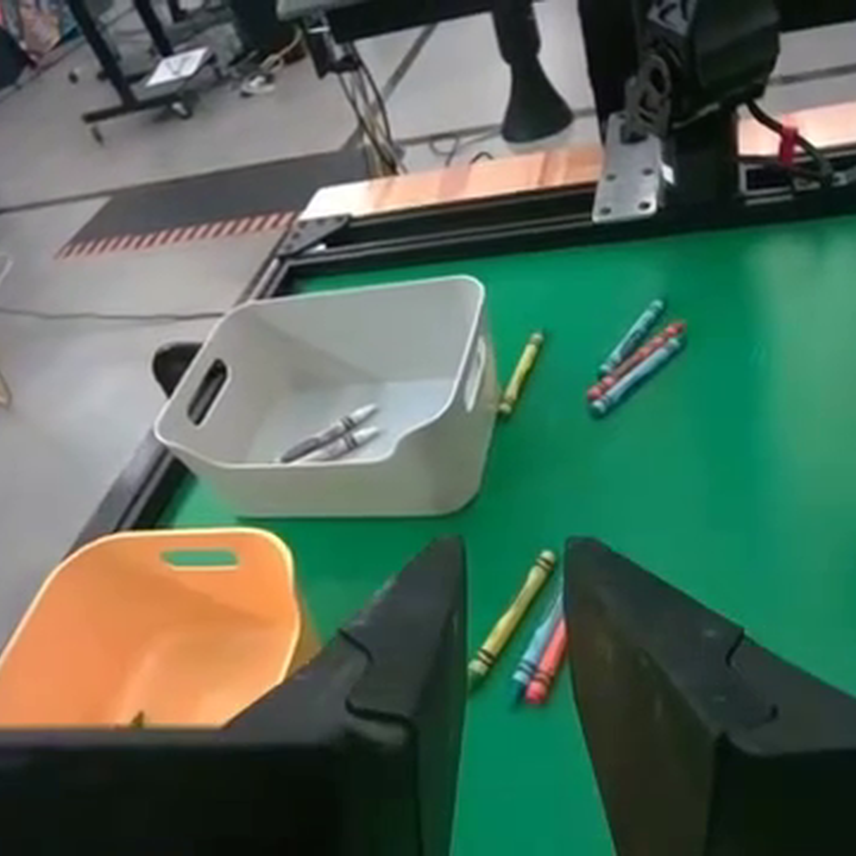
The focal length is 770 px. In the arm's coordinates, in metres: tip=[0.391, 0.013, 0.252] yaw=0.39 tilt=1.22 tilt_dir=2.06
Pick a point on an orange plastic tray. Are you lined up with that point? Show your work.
Orange plastic tray: at (131, 655)
Spot straight below the gripper: below the picture
Gap right in the picture: about -0.258 m
Gap up in the picture: about 0.176 m
Picture right, in the arm's axes = (cos(yaw), sin(yaw)) = (cos(0.39), sin(0.39)) = (0.925, 0.380)
Picture up, in the arm's axes = (-sin(yaw), cos(yaw)) = (-0.380, 0.925)
Move = gap right * picture right + gap up * picture up = -0.258 * (0.925, 0.380) + 0.176 * (-0.380, 0.925) = (-0.306, 0.065) m
Target = tip + move = (0.391, 0.013) + (-0.306, 0.065) = (0.085, 0.078) m
Length of the move = sqrt((-0.306)^2 + 0.065^2) = 0.313 m
Lined up (within 0.02 m)? 0.313 >= 0.02, so no
